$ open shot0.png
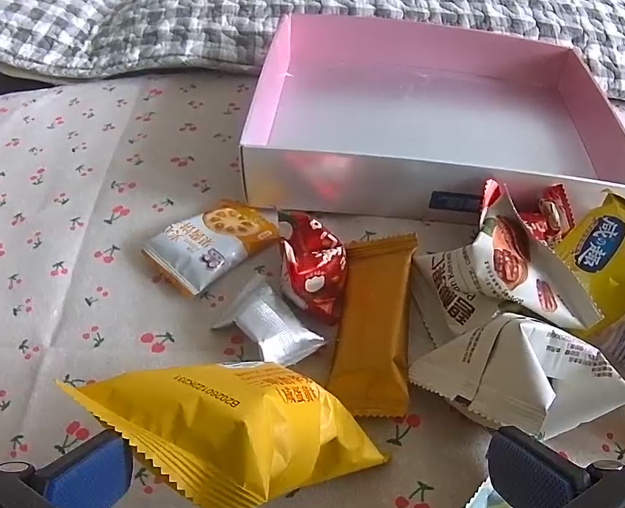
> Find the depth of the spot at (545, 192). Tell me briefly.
11.4 inches or so.
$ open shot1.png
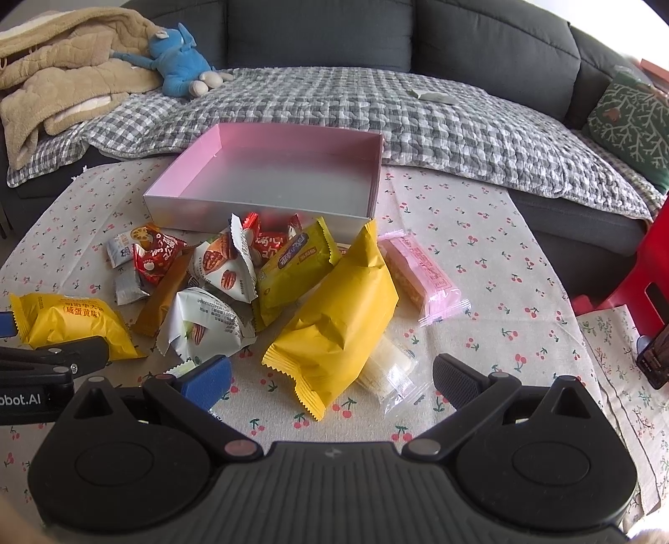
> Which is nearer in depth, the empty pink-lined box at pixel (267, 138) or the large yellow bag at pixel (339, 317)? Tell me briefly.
The large yellow bag.
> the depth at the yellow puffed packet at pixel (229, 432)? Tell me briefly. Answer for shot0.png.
Around 5.3 inches.
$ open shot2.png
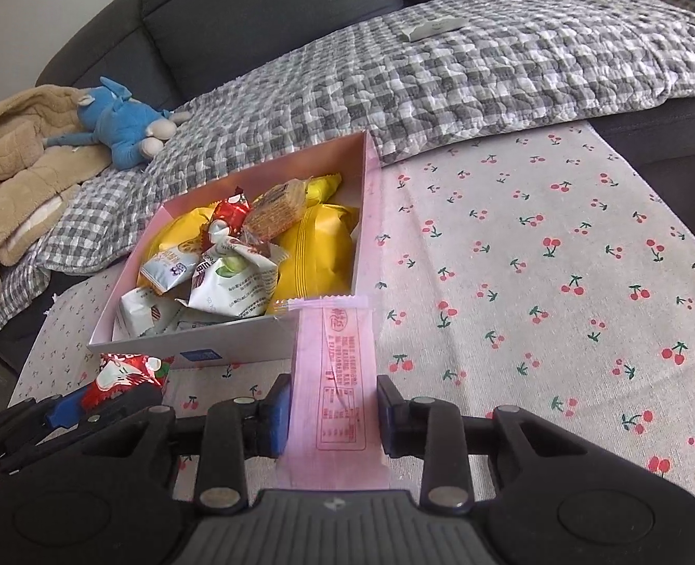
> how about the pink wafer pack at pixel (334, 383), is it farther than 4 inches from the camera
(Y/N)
Y
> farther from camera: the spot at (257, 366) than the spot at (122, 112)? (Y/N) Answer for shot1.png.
N
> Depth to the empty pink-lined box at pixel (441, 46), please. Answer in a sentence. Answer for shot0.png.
It's roughly 16.9 inches from the lens.
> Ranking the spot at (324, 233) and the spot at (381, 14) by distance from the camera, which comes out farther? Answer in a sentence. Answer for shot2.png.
I'd go with the spot at (381, 14).
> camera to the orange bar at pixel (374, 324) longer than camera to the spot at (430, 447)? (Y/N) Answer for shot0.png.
Y
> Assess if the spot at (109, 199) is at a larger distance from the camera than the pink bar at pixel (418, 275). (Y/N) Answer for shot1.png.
Y
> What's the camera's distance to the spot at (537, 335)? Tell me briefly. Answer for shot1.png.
9.5 inches from the camera.
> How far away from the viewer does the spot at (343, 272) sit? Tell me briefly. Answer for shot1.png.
7.8 inches from the camera.
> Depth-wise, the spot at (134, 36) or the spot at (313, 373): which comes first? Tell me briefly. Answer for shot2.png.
The spot at (313, 373), I think.
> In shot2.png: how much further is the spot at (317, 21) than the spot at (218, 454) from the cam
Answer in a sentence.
It's 23.8 inches farther away.
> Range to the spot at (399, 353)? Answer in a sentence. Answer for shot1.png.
It's roughly 8.3 inches from the lens.
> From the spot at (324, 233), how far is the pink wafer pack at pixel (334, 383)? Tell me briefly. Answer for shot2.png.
approx 5.6 inches
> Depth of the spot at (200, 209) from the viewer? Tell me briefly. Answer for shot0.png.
13.3 inches, roughly.
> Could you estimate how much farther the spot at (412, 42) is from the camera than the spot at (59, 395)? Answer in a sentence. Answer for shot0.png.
It's 7.6 inches deeper.
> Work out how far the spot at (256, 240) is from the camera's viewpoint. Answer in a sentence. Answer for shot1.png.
The camera is 10.4 inches from the spot at (256, 240).
